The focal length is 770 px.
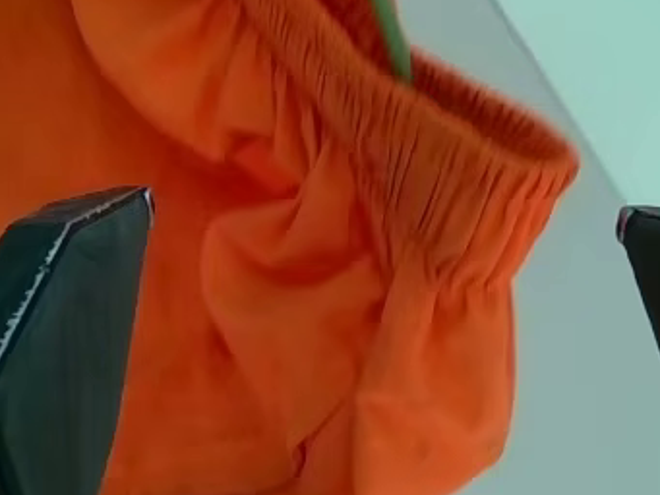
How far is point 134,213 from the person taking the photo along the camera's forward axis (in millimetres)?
94

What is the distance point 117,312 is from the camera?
0.09m

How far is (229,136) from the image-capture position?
0.20 metres

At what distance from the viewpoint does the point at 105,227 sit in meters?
0.08

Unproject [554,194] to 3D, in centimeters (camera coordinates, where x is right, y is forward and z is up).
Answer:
(4.1, 14.0, 1.0)

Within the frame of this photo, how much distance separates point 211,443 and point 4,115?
0.11 metres

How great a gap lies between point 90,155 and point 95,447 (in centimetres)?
15.4

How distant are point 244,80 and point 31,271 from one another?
0.13 m

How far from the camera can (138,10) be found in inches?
7.77

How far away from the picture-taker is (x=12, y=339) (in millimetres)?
63

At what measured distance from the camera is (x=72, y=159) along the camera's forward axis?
0.722 feet

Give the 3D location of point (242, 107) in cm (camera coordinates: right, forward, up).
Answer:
(-2.2, 19.4, 3.6)

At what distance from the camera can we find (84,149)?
221 mm

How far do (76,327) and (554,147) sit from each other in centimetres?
9.7

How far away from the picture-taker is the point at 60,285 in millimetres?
71

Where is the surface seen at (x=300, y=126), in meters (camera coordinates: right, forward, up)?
(-0.007, 0.188, 0.030)
